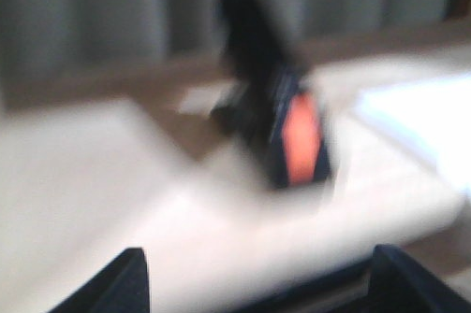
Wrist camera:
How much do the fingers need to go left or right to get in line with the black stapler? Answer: 0.8cm to the right.
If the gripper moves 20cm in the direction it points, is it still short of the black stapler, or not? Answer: No.
